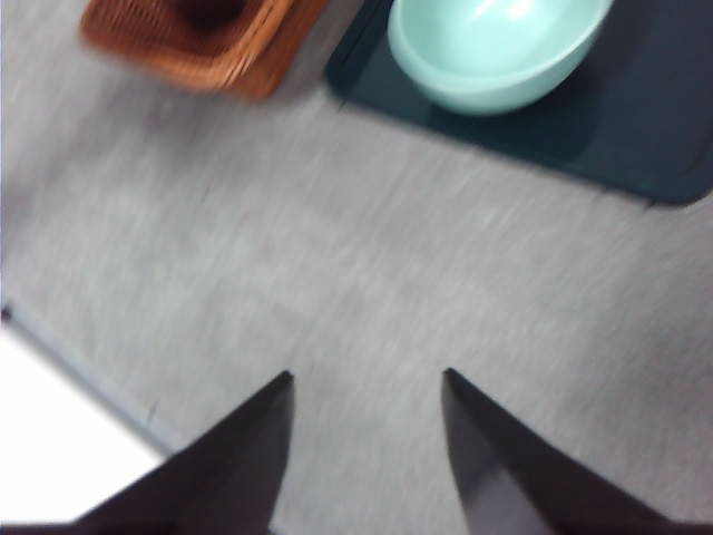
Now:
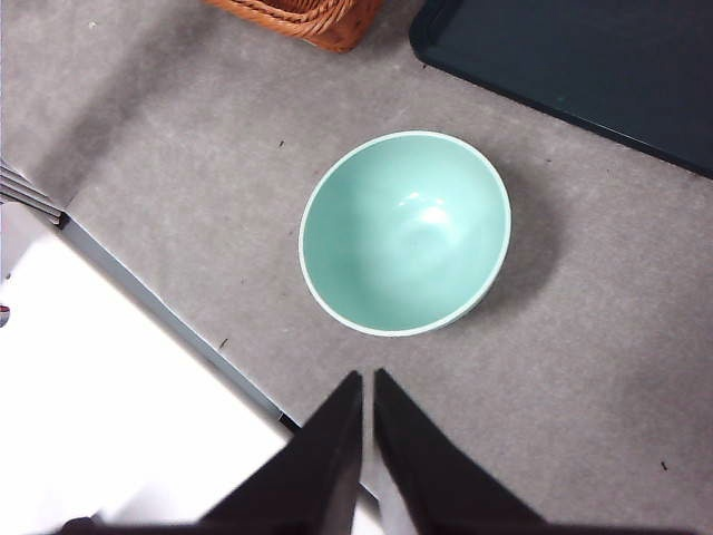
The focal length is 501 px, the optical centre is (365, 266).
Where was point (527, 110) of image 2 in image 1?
[440, 142]
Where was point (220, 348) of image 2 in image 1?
[149, 417]
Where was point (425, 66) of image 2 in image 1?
[340, 108]
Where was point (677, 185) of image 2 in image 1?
[590, 201]
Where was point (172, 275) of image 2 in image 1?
[97, 344]
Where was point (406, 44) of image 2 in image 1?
[322, 86]
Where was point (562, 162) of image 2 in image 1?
[477, 189]
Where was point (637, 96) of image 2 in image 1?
[542, 118]
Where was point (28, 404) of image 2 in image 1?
out of view
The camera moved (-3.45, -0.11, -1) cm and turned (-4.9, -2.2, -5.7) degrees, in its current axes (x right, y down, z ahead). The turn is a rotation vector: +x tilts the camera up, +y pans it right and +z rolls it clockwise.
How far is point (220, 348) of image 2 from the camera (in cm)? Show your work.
In image 1: (149, 417)
Lens distortion: small
Corrected for the turn = (149, 417) rotated by (4.9, 2.2, 5.7) degrees = (164, 349)
Disparity in x = 164 − 220 = -56 px
Pixels from centre = 164 − 365 = -201 px
Depth = (focal length × move right − pixels from centre × move ahead) ÷ disparity = (501 × (-3.45) − (-201) × (-1)) ÷ (-56) = (-1728.45 − 201) ÷ (-56) = -1929.45 ÷ (-56) = 34.5 cm
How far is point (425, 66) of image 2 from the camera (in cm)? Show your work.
In image 1: (340, 108)
Lens distortion: small
Corrected for the turn = (340, 108) rotated by (4.9, 2.2, 5.7) degrees = (377, 59)
Disparity in x = 377 − 425 = -48 px
Pixels from centre = 377 − 365 = 12 px
Depth = (focal length × move right − pixels from centre × move ahead) ÷ disparity = (501 × (-3.45) − 12 × (-1)) ÷ (-48) = (-1728.45 − (-12)) ÷ (-48) = -1716.45 ÷ (-48) = 35.8 cm
